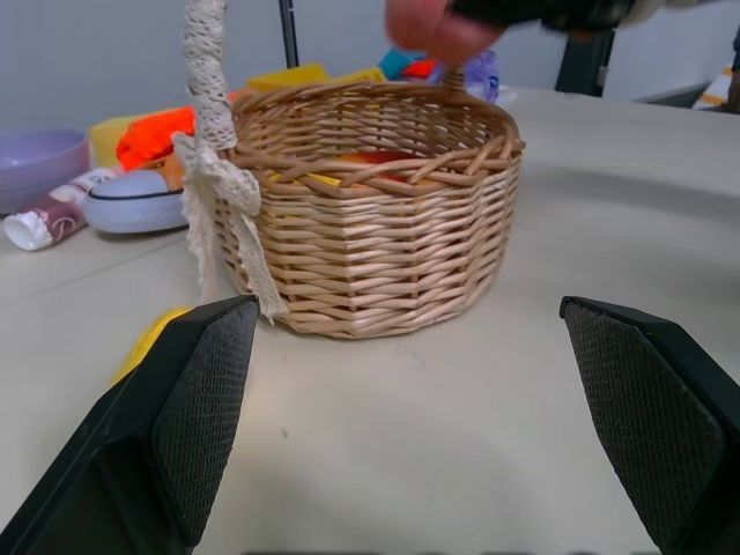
the camera and pixel <384, 453> more than 10 cm apart?

yes

basket visible?

yes

